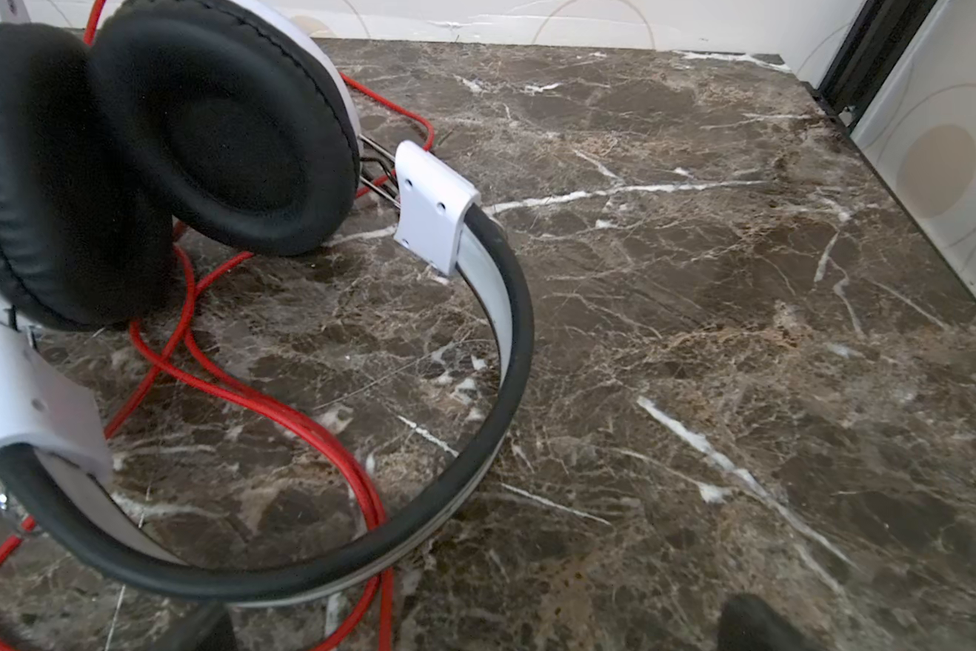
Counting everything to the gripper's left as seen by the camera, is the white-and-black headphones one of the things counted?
Yes
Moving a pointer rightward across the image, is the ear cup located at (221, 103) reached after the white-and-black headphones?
Yes
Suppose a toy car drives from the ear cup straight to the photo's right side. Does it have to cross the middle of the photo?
Yes
